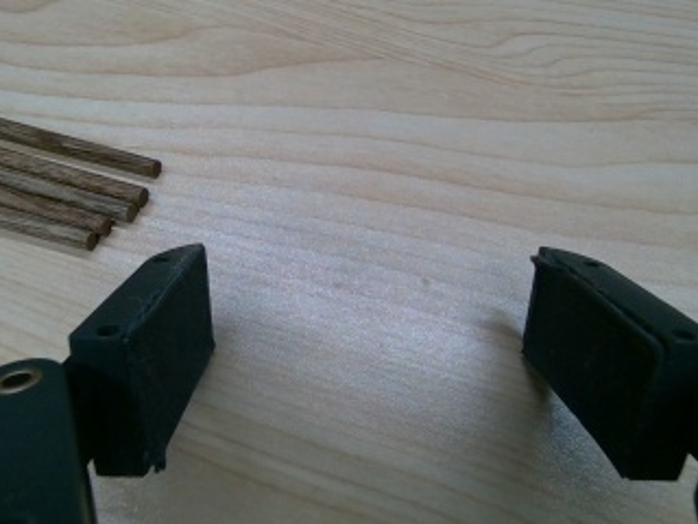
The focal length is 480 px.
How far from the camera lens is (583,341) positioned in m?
0.07

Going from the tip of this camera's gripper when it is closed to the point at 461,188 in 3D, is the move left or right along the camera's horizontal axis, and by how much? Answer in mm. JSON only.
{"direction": "right", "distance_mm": 24}

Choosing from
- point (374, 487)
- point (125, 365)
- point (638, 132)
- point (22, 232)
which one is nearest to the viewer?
point (125, 365)

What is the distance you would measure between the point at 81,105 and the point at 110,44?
0.03 metres

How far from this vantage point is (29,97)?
0.13 meters

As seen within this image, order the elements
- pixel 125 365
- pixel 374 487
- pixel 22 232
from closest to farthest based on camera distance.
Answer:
1. pixel 125 365
2. pixel 374 487
3. pixel 22 232

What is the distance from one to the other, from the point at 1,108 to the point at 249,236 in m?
0.09

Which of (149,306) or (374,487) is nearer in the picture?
(149,306)

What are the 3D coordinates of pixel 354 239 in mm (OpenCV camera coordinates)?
(1, -6, 115)

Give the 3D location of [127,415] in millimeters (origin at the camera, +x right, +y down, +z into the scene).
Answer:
(-30, 21, 62)

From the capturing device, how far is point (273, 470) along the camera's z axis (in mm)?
90

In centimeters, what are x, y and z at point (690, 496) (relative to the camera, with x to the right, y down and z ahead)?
(5.9, 4.1, 8.4)

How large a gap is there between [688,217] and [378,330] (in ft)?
0.28

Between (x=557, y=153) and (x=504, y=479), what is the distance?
0.280ft

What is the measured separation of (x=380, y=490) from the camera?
89 millimetres

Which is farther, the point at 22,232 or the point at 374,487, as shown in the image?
the point at 22,232

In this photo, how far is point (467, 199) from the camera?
0.401 feet

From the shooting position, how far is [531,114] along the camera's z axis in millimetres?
137

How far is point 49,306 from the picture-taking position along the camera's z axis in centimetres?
10.4

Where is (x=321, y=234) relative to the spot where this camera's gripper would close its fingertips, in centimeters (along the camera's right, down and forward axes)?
(-1.1, -1.3, 0.3)

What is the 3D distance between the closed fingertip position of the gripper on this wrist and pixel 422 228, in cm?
2.1

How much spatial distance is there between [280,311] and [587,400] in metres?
0.06

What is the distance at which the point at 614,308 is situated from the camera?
0.07 m

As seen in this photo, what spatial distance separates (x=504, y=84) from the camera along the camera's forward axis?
0.14 meters

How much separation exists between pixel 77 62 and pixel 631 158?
6.44 inches

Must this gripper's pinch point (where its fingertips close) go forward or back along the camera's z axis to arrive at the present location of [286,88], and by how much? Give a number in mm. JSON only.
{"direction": "forward", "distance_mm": 26}

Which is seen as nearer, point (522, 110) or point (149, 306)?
point (149, 306)
